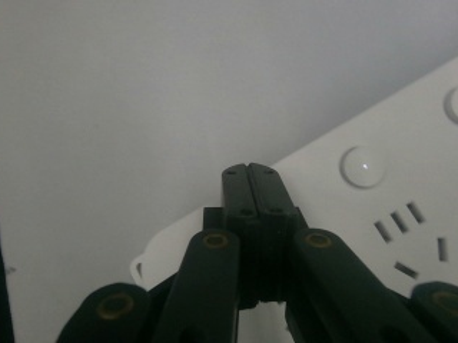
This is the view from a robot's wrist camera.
> Hit the button seen at (362, 160) sideways toward the nearest side edge of the frame. Which way is that, left or right?
right
> Would turning the camera left swing it toward or away from the power strip?
away from
> In a per-half count of items, which half's total, left or right, does the power strip add to?
right
> In photo terms, if a rope tied to the button seen at (362, 160) is pulled rightwards, does the button seen at (362, 160) move away from the centre or toward the centre?
away from the centre
